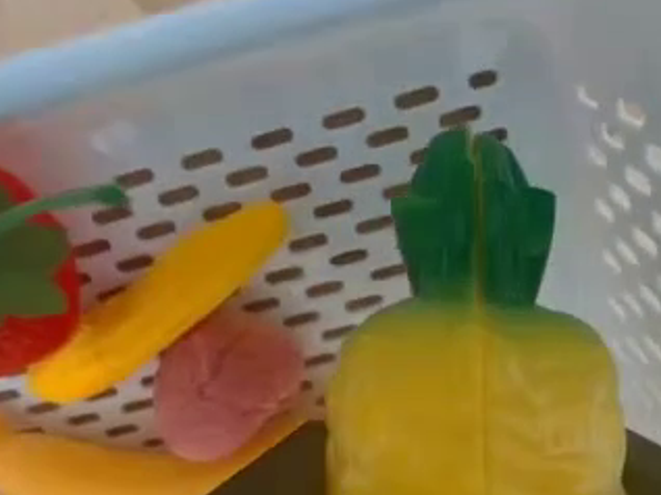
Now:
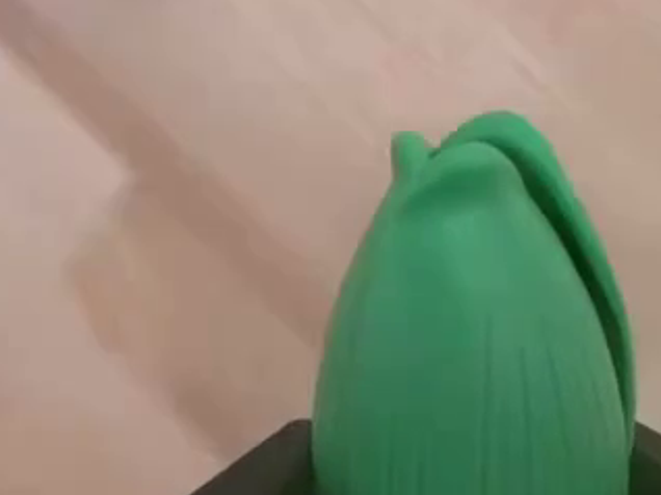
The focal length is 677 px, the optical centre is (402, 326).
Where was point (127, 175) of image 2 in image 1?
out of view
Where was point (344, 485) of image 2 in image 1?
moved
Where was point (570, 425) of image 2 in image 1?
moved
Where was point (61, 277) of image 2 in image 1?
out of view
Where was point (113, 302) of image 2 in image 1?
out of view
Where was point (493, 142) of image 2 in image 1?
moved
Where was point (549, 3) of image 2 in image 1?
out of view
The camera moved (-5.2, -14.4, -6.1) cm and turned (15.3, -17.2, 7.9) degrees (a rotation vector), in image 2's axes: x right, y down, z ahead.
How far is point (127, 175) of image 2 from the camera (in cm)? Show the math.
In image 1: out of view, so can't triangulate
Depth ≈ 18.2 cm
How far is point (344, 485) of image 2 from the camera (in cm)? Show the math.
In image 1: it moved, so can't triangulate
Depth ≈ 8.5 cm
